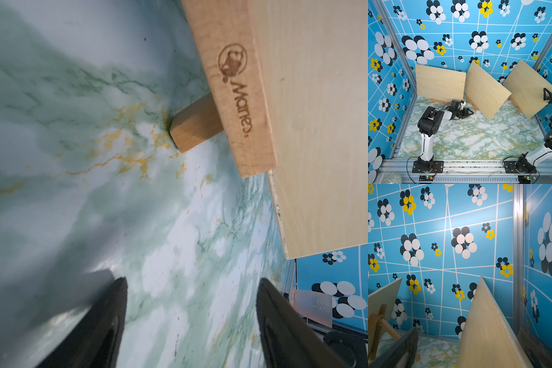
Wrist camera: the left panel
Prompt: Teleop check: in the wrist view, should I jog up or down to line up with the square leg at (195, 127), and how far (m)? No need to be exact. Answer in JSON. Use signs: + is down.
Response: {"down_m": -0.06}

Prompt: Along the approach direction, how far is the square leg at (195, 127) past the fingertips (m)? No need to be exact. Answer in JSON.
Response: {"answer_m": 0.06}

